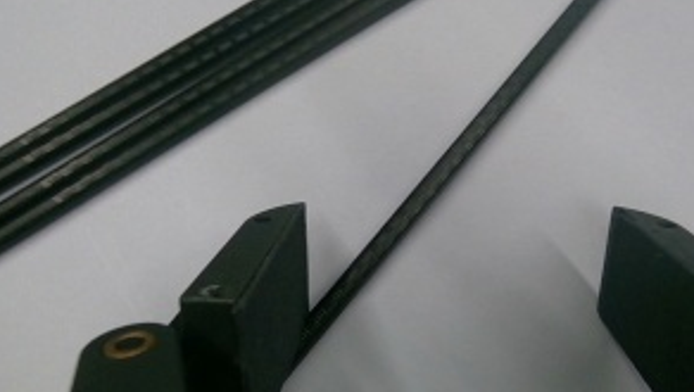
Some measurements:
Q1. How far back from the lens is the surface at (98, 77)? Roughly is fine.
A1. 14 cm.

Q2. I'm wondering how far the single chopstick @ (474, 131) is from the surface at (590, 74). Roughly is fine.
A2. 4 cm.

Q3. Give a pixel on the grouped chopsticks, and its distance along the optical axis in centimeters.
A3. (165, 72), 14 cm

